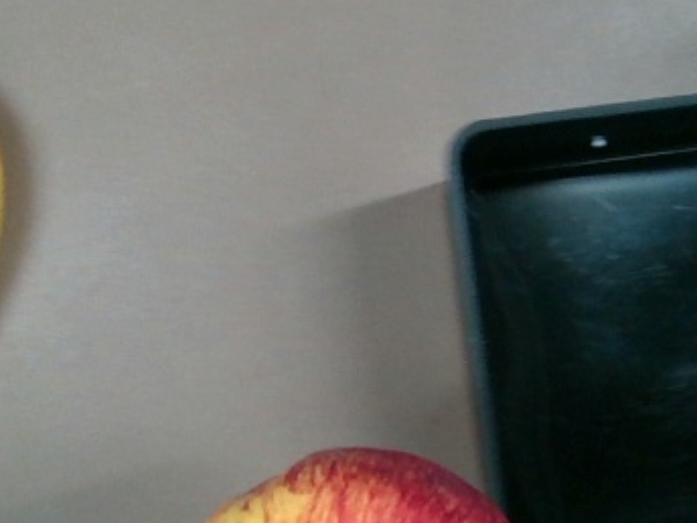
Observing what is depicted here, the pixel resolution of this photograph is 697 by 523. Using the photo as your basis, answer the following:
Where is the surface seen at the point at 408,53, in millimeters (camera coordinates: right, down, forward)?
(29, -98, 379)

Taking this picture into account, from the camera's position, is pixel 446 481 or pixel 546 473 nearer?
pixel 446 481

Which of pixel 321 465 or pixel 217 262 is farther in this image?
pixel 217 262

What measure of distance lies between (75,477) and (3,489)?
3.6 cm

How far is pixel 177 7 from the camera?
381mm

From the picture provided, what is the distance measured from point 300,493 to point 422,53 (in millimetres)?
282

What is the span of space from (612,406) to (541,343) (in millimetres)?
47

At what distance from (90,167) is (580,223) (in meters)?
0.23

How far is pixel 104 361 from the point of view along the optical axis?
1.255 ft

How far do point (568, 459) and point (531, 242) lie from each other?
0.11 metres

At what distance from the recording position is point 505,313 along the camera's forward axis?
376mm

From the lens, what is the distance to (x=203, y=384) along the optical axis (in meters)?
0.38

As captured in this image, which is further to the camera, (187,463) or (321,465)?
(187,463)

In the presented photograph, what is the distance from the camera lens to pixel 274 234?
1.248 feet

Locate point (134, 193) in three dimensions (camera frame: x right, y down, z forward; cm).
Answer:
(-10.1, -3.2, 38.2)

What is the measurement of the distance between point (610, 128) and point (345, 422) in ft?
0.60

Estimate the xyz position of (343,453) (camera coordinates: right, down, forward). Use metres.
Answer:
(-0.001, 0.037, 0.149)

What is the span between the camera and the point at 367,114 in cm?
37.9

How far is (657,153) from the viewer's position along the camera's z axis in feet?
1.21

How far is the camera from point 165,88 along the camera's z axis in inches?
15.01

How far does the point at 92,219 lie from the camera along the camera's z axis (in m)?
0.38
